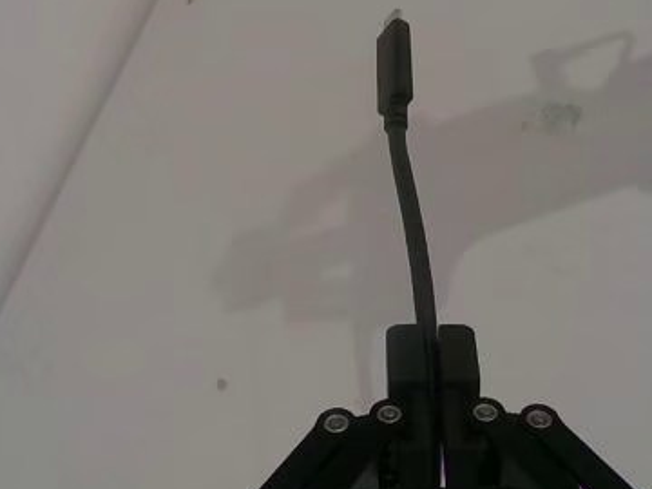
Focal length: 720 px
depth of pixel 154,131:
0.40 meters.
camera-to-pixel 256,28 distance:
0.42 meters.
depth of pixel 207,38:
0.43 meters.
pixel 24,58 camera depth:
0.47 meters.
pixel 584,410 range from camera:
0.23 meters.
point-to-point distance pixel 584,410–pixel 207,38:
0.31 meters.
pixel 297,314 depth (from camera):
0.29 meters.
